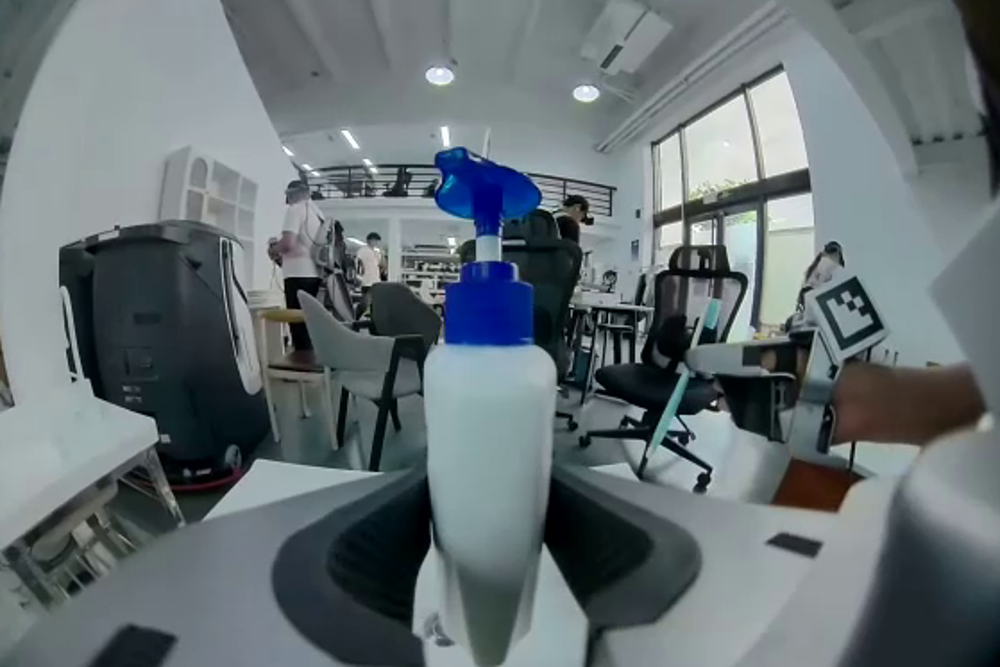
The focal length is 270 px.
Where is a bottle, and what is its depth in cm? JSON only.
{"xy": [491, 385], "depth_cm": 8.2}
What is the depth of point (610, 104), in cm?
453.9
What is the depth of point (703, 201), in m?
3.457
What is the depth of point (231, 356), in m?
0.936
